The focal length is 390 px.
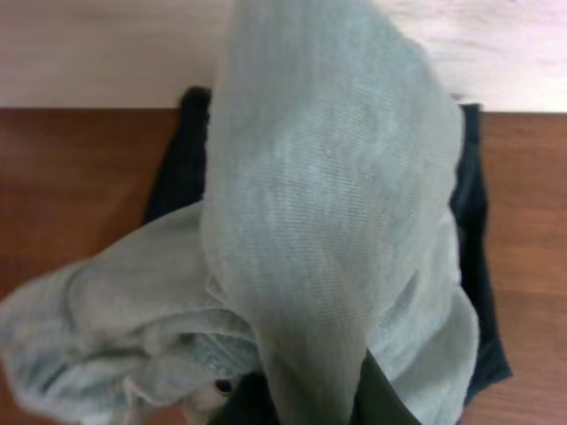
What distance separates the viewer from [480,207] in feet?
0.92

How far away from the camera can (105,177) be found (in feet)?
1.24

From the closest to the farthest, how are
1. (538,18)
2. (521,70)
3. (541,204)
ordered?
(538,18), (521,70), (541,204)

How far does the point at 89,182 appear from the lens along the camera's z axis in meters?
0.38

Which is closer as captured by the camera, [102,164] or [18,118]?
[102,164]

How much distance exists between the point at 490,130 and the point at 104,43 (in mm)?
312

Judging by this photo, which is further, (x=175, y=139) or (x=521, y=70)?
(x=175, y=139)

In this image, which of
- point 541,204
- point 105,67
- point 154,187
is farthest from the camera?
point 154,187

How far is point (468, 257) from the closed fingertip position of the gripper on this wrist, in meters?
0.22

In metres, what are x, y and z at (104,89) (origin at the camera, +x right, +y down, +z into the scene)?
(-0.157, -0.109, 0.353)

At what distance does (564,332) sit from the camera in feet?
0.87

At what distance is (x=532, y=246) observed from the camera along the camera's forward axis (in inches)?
11.20

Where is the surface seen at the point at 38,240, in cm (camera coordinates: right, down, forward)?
(-22.7, 2.6, 37.7)

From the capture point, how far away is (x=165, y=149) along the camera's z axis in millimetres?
349

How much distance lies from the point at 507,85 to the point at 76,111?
0.40m

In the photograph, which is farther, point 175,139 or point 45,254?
point 45,254

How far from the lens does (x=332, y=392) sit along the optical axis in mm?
65

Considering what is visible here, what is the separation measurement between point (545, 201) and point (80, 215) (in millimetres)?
407

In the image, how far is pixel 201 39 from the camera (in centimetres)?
27.1

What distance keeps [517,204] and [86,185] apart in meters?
0.39

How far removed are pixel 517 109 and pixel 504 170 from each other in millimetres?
54

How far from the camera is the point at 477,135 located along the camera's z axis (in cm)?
30.0

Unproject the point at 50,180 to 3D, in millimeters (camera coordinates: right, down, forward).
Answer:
(-224, -31, 390)

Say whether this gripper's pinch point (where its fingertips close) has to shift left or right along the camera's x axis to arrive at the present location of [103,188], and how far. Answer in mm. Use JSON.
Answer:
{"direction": "left", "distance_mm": 176}

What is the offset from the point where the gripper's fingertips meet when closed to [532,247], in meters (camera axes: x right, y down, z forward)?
(0.188, -0.006, 0.190)

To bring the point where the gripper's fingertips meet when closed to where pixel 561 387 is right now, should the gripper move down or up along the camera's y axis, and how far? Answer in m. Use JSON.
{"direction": "down", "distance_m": 0.093}

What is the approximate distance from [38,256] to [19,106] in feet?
0.52
